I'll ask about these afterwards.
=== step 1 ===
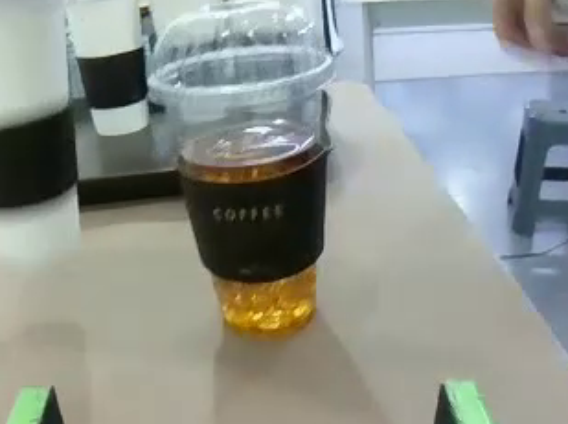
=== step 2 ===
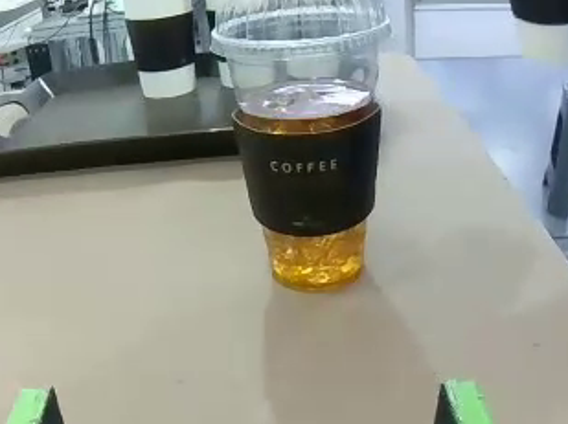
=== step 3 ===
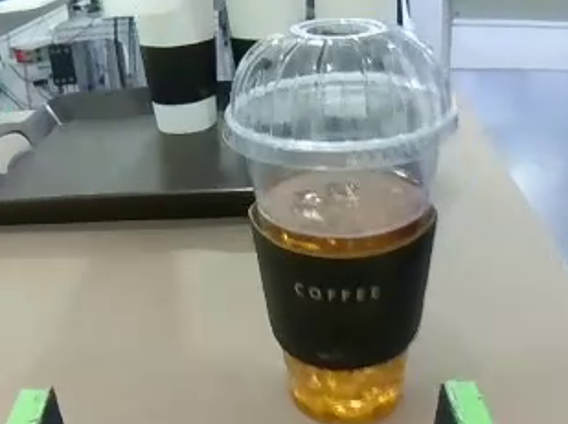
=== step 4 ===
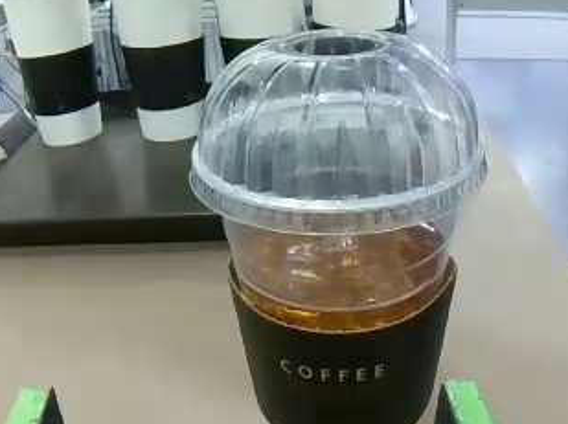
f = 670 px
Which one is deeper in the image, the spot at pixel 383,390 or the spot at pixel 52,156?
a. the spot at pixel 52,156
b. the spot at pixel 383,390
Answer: a.
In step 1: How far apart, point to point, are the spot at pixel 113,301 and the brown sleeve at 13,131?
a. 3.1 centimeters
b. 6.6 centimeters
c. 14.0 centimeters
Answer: c.
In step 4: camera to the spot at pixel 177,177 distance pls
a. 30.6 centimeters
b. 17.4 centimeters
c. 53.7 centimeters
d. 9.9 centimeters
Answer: c.
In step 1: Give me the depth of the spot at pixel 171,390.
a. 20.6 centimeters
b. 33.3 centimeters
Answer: b.
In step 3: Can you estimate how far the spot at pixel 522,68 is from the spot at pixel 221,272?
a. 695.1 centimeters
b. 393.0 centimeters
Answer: b.
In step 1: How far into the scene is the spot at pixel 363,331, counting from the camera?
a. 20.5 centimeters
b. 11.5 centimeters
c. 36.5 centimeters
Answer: c.
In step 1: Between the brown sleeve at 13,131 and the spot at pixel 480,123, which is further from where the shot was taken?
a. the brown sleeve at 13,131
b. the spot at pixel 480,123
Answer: b.
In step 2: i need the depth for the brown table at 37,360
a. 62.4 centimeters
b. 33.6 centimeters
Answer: b.
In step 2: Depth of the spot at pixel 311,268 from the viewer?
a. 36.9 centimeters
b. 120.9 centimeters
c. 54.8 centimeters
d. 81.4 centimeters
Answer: a.
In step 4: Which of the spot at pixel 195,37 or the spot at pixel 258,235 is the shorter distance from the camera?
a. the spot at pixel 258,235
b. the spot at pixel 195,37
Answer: a.
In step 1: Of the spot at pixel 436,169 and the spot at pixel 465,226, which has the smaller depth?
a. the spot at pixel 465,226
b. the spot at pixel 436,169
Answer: a.
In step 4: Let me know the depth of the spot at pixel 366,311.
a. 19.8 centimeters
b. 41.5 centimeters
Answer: a.
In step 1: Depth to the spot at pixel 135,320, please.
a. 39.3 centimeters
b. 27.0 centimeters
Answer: a.
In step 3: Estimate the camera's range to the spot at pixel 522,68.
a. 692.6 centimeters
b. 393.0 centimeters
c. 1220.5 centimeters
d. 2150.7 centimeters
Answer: b.
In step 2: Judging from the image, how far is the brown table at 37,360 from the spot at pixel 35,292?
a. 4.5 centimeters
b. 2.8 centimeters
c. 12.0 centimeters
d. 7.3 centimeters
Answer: d.
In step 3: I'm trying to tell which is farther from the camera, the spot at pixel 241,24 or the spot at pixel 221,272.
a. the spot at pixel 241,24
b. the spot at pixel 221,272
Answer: a.
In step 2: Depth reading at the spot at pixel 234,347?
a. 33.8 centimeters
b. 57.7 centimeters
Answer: a.
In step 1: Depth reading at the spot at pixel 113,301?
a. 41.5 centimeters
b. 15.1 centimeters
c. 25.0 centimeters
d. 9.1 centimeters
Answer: a.
